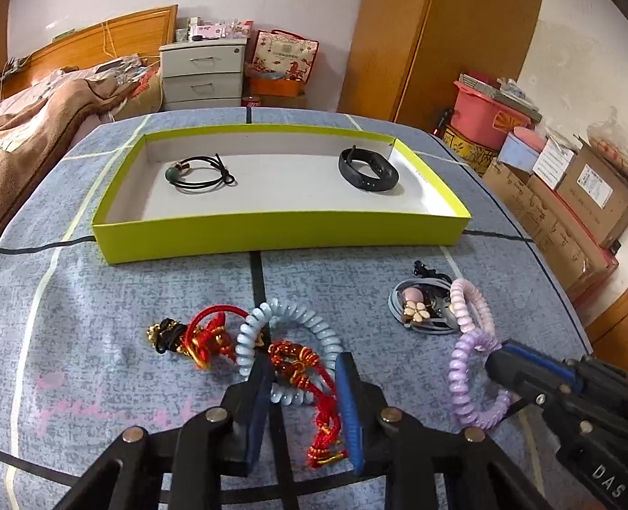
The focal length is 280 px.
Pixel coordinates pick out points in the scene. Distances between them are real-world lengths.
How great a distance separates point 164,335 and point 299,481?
0.093 m

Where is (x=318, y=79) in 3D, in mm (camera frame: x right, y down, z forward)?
(40, -1130, 1550)

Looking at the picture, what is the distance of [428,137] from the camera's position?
17.22 inches

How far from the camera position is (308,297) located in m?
0.160

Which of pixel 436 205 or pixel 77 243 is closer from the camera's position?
pixel 77 243

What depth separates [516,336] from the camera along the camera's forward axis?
0.560 ft

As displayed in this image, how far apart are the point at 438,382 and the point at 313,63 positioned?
168.3 centimetres

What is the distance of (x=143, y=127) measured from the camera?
31.0 cm

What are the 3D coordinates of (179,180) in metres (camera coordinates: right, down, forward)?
(-0.118, -0.069, 0.224)

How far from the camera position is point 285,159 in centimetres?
27.3

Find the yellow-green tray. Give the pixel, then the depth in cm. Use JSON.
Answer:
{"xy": [279, 235], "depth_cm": 17.2}

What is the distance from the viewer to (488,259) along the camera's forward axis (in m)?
0.227

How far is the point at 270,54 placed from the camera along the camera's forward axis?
4.118ft

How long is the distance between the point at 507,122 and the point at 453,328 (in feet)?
3.567

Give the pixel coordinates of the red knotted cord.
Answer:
(323, 408)

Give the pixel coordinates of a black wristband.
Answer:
[368,176]

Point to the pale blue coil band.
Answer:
(288, 340)

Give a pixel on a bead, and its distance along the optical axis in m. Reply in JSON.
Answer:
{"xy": [202, 176], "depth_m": 0.232}

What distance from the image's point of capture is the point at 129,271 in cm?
15.1

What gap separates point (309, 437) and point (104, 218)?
0.179m

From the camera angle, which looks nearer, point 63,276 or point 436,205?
point 63,276

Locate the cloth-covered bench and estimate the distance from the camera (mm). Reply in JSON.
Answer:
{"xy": [101, 340], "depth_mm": 117}

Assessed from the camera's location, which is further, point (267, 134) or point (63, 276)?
point (267, 134)
